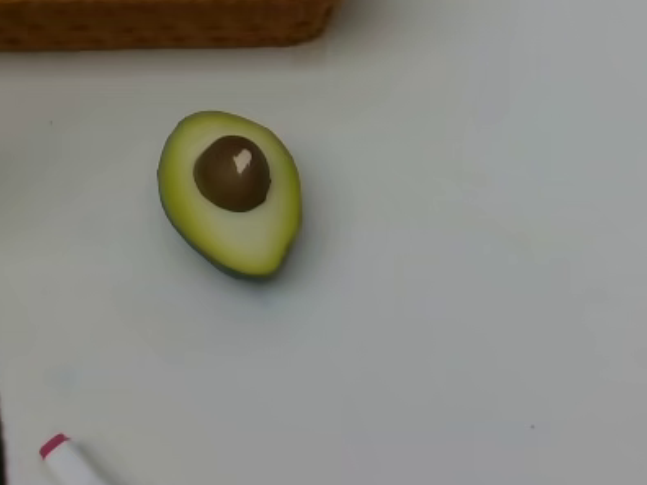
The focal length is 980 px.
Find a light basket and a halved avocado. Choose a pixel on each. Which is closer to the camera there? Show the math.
Light basket: pixel (115, 12), depth: about 53.1 cm
Halved avocado: pixel (232, 191), depth: about 44.0 cm
Depths: 44.0 < 53.1
Closer to the camera: halved avocado
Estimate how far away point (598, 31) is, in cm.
55.9
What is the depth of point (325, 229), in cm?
47.5
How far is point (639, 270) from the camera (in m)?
0.446
